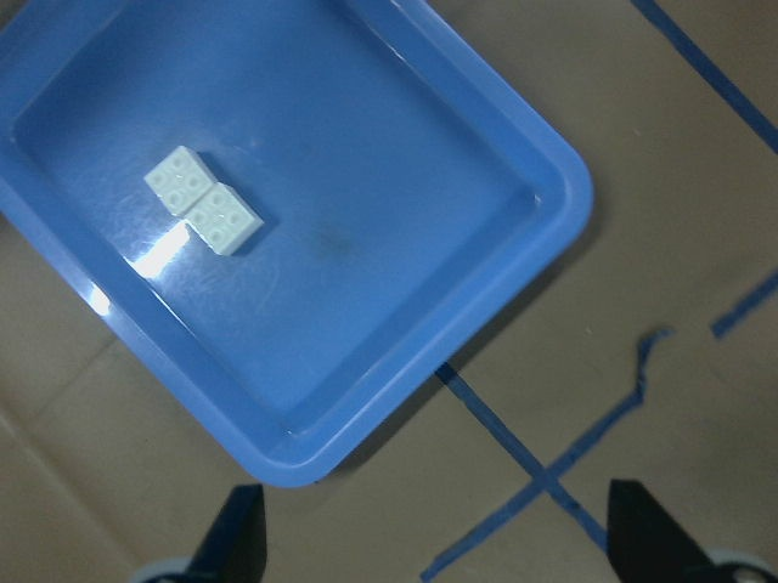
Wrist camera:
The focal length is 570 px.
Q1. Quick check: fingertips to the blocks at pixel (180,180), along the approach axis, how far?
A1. 7.8 inches

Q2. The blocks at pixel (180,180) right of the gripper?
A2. no

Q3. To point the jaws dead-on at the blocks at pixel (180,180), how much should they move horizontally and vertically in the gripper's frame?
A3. 5.6 inches to the left, then 4.1 inches up

